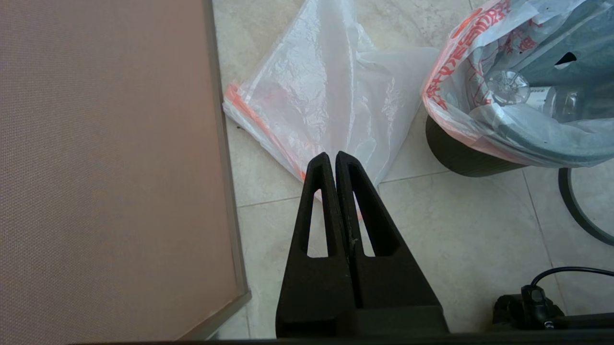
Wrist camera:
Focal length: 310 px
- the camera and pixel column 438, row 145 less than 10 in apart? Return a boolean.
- false
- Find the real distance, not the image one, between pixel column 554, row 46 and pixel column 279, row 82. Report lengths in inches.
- 19.1 in
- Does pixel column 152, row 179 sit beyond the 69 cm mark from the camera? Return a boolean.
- false
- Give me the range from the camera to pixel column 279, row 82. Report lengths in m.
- 0.665 m
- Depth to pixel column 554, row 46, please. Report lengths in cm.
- 46.5 cm
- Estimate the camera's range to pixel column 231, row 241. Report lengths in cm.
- 58.8 cm
